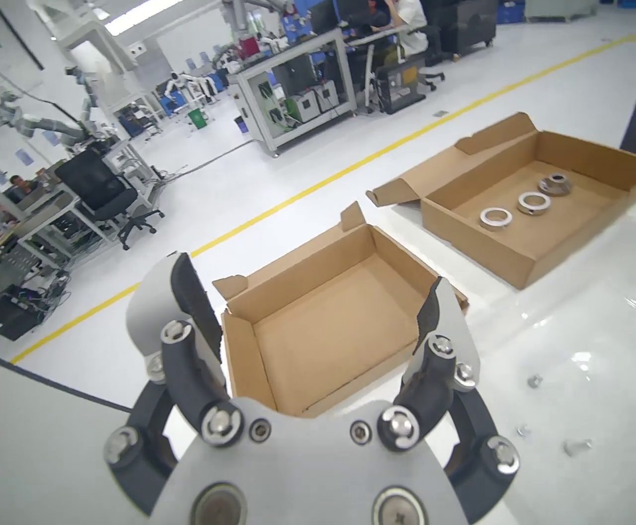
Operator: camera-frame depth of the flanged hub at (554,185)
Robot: Approx. 41.2 cm
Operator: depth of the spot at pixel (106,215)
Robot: Approx. 250.7 cm
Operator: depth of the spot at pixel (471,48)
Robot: Approx. 346.3 cm
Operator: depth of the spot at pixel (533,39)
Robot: Approx. 302.2 cm
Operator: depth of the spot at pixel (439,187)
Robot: Approx. 44.9 cm
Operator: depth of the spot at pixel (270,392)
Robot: Approx. 35.4 cm
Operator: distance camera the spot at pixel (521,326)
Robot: Approx. 30.4 cm
